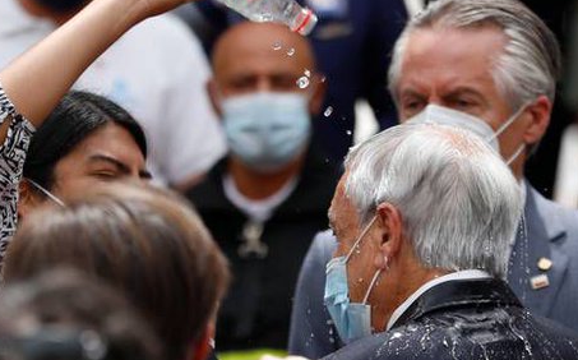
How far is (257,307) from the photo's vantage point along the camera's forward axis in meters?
12.8

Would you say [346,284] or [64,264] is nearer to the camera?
[64,264]

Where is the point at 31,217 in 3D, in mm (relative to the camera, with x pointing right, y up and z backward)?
(-380, -56, -6015)

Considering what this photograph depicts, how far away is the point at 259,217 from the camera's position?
1342 centimetres

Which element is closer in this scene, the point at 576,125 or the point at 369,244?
the point at 369,244

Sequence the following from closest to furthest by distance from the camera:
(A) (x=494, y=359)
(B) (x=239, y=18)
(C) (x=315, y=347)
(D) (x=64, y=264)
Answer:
(D) (x=64, y=264), (A) (x=494, y=359), (C) (x=315, y=347), (B) (x=239, y=18)

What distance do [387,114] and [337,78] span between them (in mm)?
935

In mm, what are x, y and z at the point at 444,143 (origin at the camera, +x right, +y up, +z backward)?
(325, 76, -8513)

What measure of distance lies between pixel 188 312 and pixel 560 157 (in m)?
10.4

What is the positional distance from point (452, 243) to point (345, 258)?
18.5 inches

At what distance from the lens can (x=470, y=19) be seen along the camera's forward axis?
431 inches

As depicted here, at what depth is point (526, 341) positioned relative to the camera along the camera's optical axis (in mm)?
7859

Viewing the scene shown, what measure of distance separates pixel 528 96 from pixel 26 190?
254 centimetres

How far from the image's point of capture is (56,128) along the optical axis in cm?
881

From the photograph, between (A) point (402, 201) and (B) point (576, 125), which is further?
(B) point (576, 125)

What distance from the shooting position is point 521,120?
1088cm

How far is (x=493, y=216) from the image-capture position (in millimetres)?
8319

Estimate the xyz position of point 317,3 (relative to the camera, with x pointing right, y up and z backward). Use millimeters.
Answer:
(98, 619, -14284)

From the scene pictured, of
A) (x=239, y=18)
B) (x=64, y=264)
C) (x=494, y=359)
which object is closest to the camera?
(x=64, y=264)

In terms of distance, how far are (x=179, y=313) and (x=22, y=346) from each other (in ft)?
3.57

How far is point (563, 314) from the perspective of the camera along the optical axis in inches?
401

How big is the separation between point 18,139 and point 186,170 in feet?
22.9

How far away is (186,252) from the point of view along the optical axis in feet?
19.2
